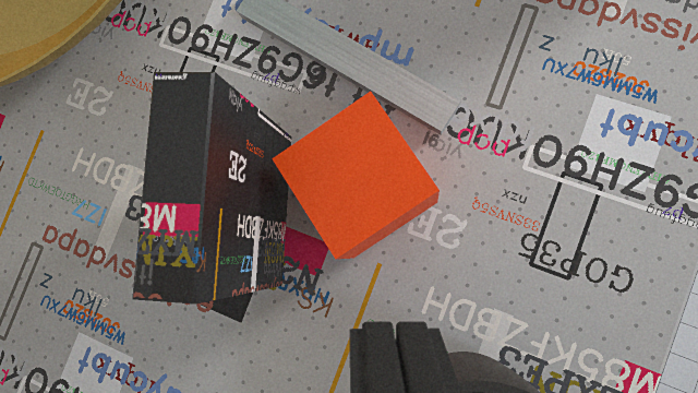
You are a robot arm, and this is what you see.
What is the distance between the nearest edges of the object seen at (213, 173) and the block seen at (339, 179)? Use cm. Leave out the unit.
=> 0.6
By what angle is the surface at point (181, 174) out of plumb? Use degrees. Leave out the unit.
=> 90
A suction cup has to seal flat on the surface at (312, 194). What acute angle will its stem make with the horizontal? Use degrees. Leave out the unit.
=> 90
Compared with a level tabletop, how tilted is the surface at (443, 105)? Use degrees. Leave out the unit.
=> 0
